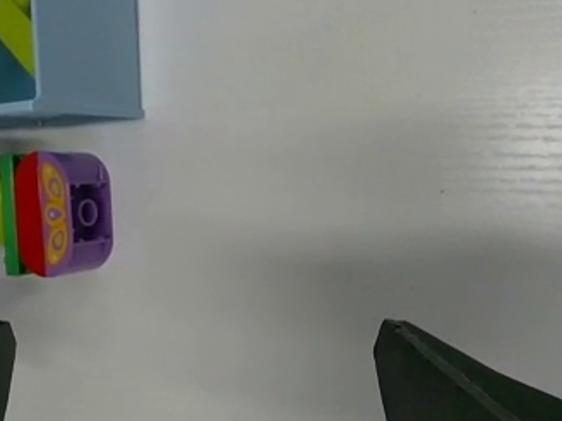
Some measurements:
(1) is the point at <115, 148> further away than 30 in from cam
(Y/N)
Solution: N
(2) Depth of the point at <492, 156> from the viewer in inches?
Solution: 10.4 in
(3) If I'm looking through this camera, how far away is the point at <424, 223> in inches?
Solution: 10.8 in
(4) Tell me how far it is between the point at <492, 156> and the point at <180, 334>. In inches, please.
Solution: 6.5 in
